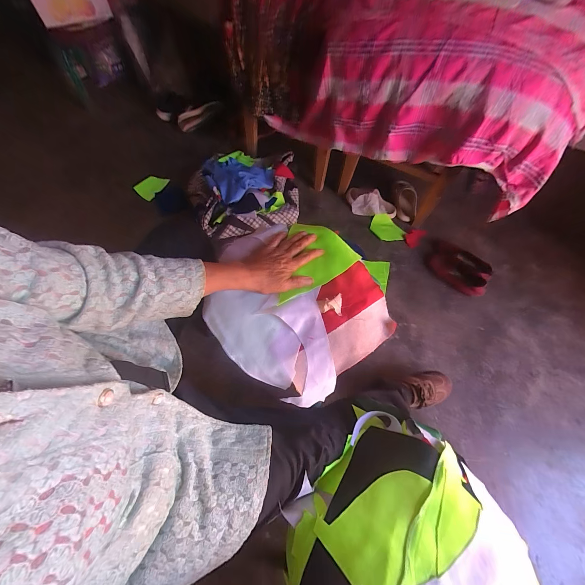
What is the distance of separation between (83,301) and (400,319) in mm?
880

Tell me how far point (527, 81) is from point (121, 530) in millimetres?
1002

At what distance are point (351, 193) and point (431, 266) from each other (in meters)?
0.424

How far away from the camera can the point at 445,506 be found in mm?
415

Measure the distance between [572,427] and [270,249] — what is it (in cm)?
104.4

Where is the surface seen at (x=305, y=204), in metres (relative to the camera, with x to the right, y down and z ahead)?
(0.057, -0.375, 1.118)

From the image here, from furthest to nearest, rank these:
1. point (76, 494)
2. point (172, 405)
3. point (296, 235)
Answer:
1. point (296, 235)
2. point (172, 405)
3. point (76, 494)

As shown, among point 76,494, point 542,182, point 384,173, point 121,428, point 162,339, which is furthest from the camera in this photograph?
point 384,173

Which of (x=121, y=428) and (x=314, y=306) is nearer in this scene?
(x=121, y=428)

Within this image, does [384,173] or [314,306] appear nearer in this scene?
[314,306]

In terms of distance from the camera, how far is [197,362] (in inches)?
33.03

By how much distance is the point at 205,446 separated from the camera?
1.301 ft

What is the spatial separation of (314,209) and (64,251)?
0.926 meters

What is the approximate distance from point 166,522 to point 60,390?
0.247m

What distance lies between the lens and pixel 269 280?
0.446 metres

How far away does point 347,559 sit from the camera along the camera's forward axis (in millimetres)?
389

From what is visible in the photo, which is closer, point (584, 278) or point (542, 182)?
point (542, 182)

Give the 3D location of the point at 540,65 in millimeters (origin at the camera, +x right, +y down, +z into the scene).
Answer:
(510, -468, 543)

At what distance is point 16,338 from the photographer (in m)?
0.223

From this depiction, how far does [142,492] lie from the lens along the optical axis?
0.296m

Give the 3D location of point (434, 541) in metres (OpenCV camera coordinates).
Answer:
(0.212, 0.373, 0.395)

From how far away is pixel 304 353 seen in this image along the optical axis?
1.410ft

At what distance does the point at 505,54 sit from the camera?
1.789ft
